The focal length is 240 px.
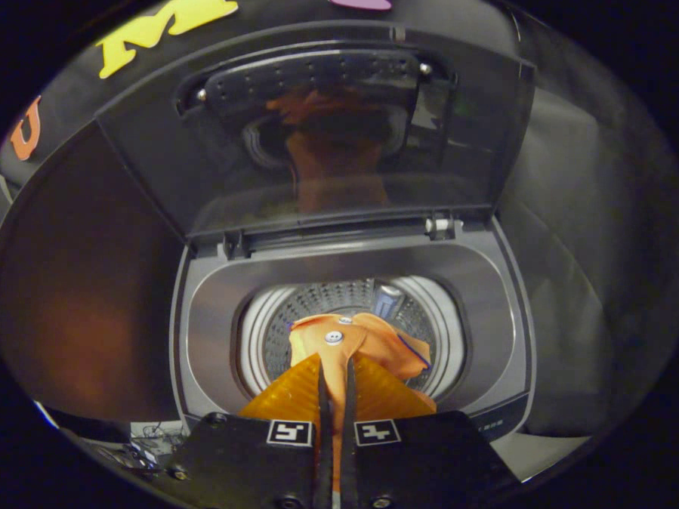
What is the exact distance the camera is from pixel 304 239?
0.25m

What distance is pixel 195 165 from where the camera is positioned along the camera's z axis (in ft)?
0.56

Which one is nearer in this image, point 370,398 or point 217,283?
point 370,398

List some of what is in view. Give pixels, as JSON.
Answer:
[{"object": "round perforated drum", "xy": [303, 305]}, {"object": "top-loading washing machine", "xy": [213, 338]}, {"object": "orange garment", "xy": [371, 341]}]

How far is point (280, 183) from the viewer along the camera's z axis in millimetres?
202

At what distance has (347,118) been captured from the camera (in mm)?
153

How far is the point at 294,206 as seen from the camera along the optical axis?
0.23 m

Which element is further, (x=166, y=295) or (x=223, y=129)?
(x=166, y=295)

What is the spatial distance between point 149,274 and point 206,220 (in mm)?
105

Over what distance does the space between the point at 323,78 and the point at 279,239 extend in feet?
0.60

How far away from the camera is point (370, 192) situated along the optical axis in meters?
0.22

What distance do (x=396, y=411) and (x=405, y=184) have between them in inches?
8.03

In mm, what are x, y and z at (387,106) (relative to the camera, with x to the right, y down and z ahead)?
(35, -125, 143)

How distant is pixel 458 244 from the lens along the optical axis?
0.23m

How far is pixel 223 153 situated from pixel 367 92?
12.5cm

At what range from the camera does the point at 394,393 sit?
92 mm

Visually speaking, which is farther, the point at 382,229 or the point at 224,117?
the point at 382,229
